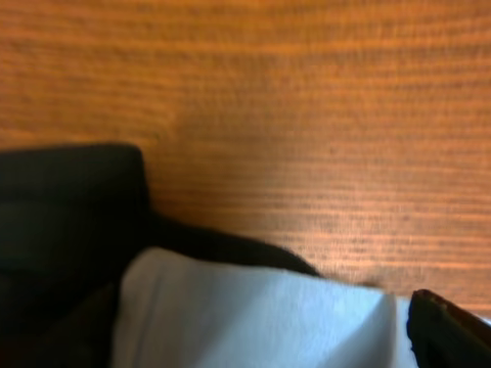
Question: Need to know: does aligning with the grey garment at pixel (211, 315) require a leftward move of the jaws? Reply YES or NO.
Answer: YES

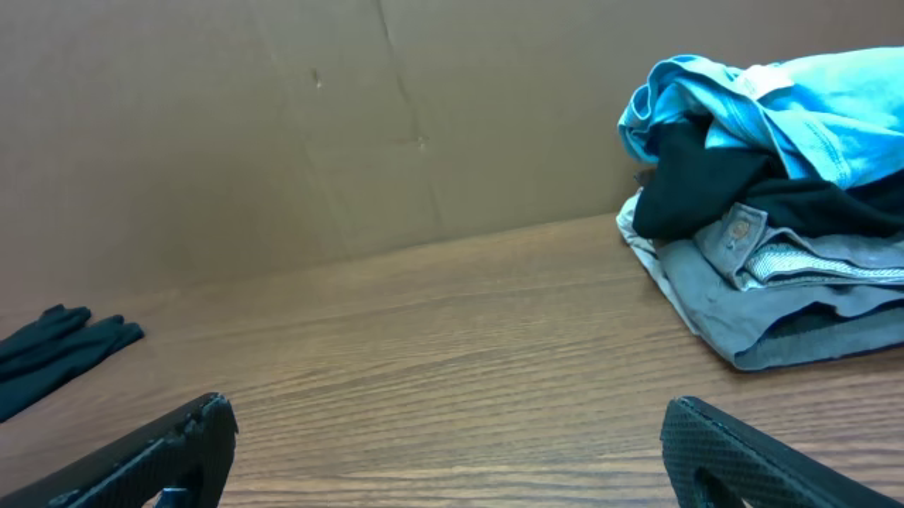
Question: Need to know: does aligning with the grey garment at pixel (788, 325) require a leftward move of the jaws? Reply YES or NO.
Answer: NO

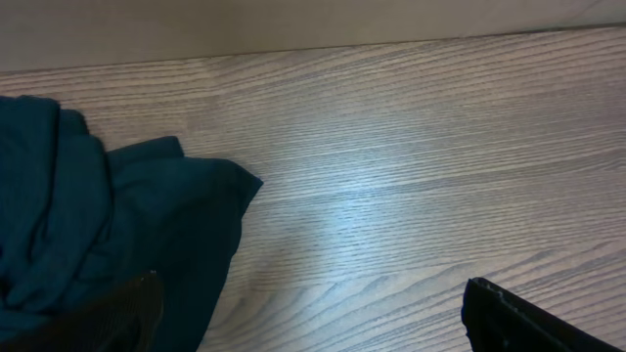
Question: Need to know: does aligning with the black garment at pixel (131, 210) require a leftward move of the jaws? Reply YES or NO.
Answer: YES

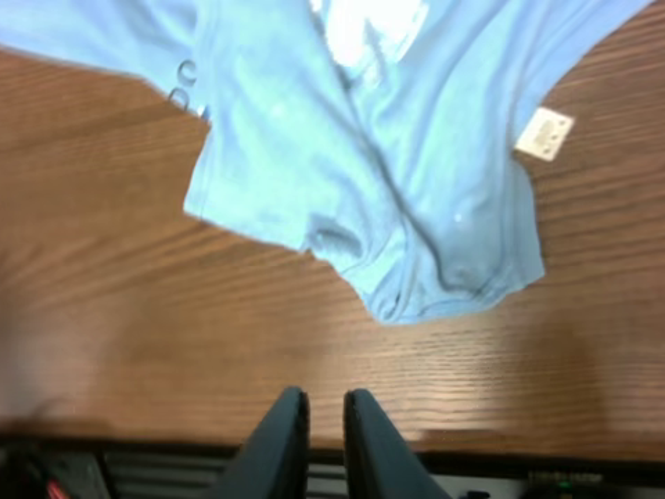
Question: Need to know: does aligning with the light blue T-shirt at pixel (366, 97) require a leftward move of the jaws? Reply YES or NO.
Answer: NO

